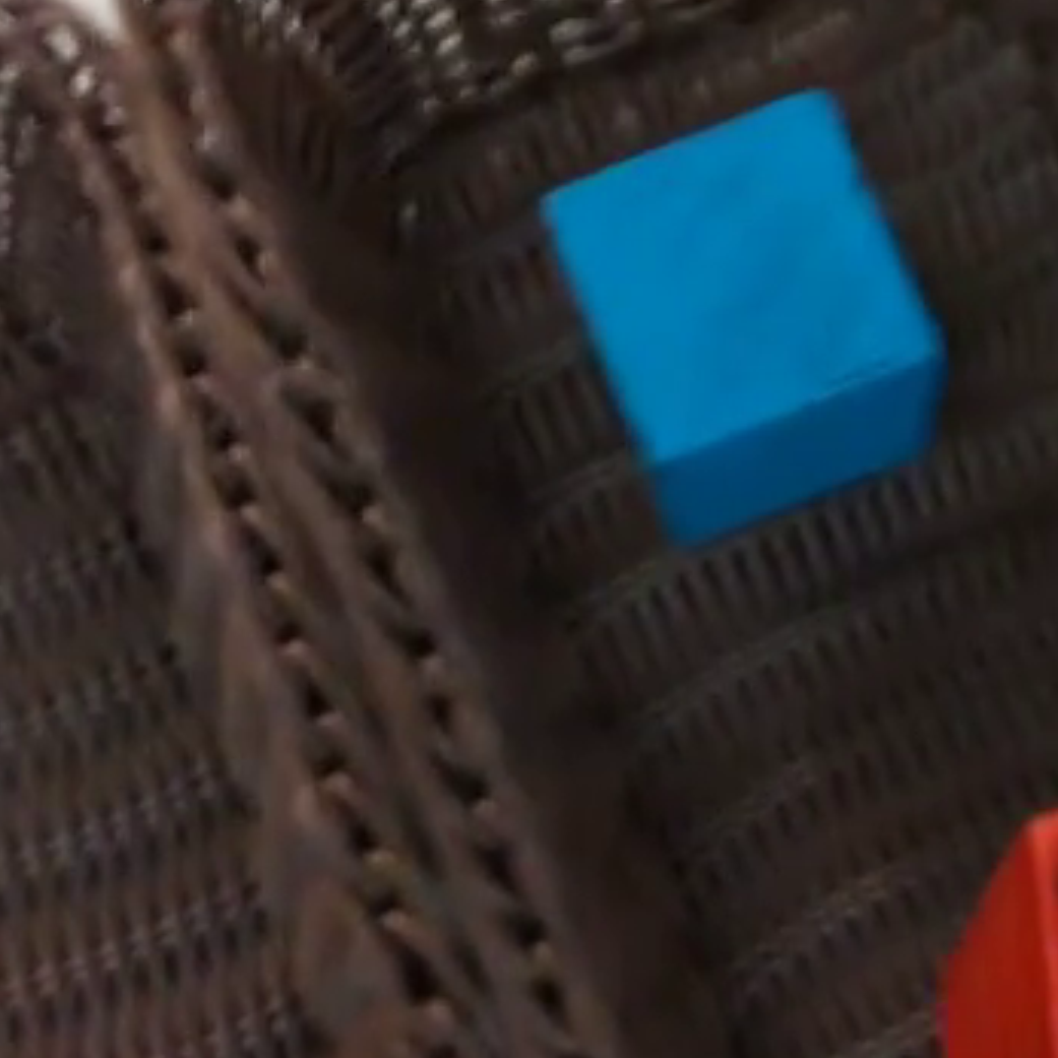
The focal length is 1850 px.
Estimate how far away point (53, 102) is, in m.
0.305
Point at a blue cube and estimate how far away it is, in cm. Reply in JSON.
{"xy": [769, 343], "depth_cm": 28.9}
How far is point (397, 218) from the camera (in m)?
0.345
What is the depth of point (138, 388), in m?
0.310
